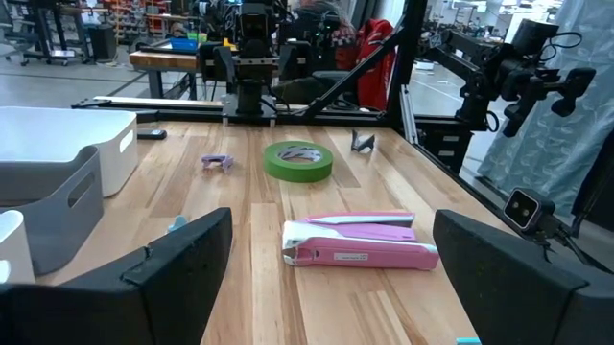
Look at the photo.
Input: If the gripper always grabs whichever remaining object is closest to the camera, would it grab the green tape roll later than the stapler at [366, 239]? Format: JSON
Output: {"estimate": "yes"}
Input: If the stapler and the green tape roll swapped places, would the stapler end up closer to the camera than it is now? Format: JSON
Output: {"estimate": "no"}
